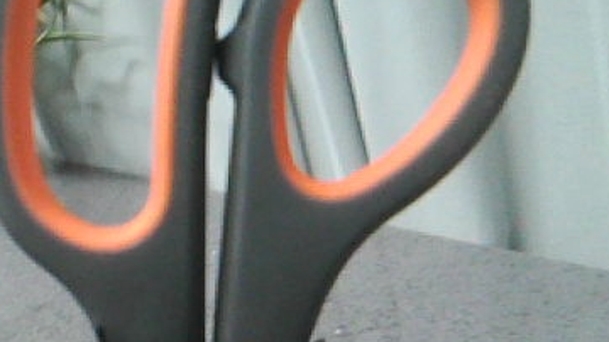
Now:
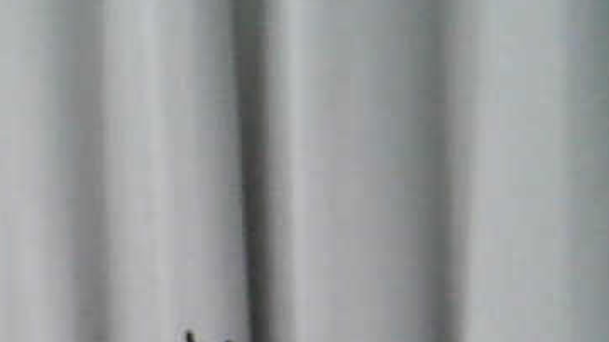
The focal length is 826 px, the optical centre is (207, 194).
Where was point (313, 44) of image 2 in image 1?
out of view
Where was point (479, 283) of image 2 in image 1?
out of view
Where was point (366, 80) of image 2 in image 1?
out of view
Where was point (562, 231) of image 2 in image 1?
out of view
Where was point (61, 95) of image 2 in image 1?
out of view
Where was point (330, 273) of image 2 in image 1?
out of view
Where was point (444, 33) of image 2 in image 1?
out of view
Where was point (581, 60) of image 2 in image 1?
out of view
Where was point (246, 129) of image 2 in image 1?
out of view
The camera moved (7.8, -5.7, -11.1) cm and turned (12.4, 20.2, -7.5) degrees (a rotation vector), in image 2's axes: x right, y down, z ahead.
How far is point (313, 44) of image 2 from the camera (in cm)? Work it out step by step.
In image 1: out of view, so can't triangulate
Depth by eye ≈ 54.0 cm
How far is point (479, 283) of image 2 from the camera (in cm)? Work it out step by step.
In image 1: out of view, so can't triangulate
Depth by eye ≈ 52.4 cm
